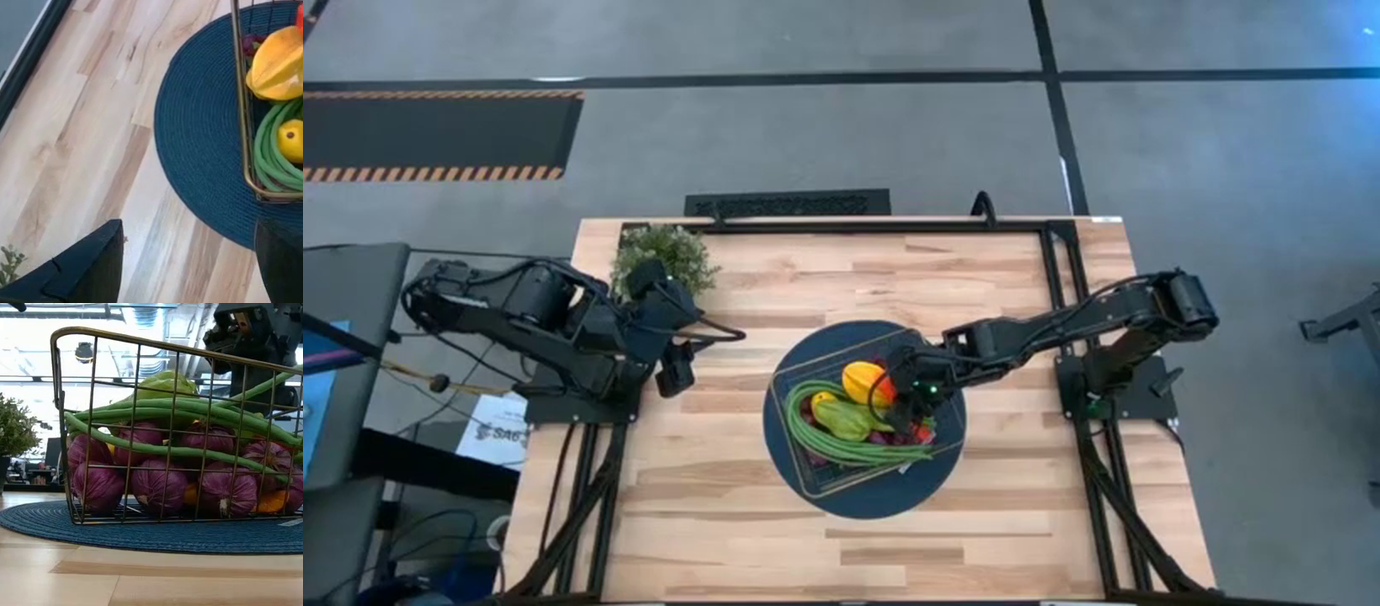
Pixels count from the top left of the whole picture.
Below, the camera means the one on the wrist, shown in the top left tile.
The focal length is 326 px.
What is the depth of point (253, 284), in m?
0.37
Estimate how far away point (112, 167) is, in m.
0.45
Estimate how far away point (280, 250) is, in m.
0.09
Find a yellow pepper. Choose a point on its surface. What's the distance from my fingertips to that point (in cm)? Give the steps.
Where the fingertips would meet: pixel (188, 233), depth ≈ 11.0 cm
Yellow pepper: pixel (287, 62), depth ≈ 33.9 cm
Forward = object depth - fingertip depth = 33.9 - 11.0 = 22.9 cm
Right of the fingertips ≈ 12.5 cm
Down from the fingertips ≈ -13.9 cm
Distance = √(forward² + right² + down²) = √(22.9² + 12.5² + (-13.9)²) = 29.6 cm
